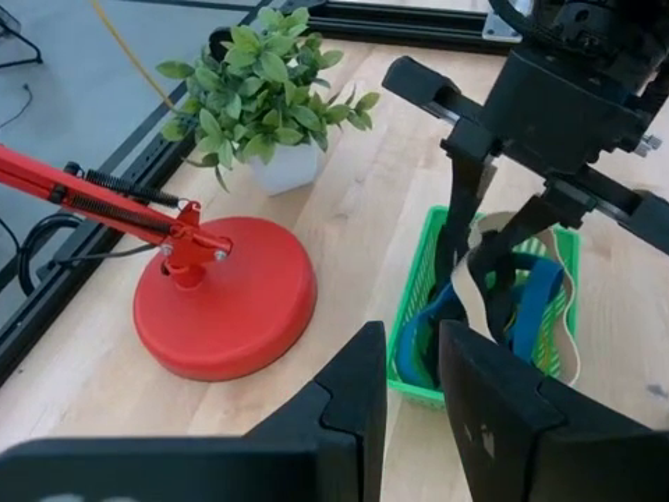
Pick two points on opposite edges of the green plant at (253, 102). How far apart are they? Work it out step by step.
Actual size ≈ 14.6 cm
Edges: (195, 134), (342, 54)
Size in pixels = √((342 − 195)² + (134 − 54)²) = 167 px
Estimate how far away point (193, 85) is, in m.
0.354
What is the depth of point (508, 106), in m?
0.205
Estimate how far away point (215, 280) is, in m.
0.359
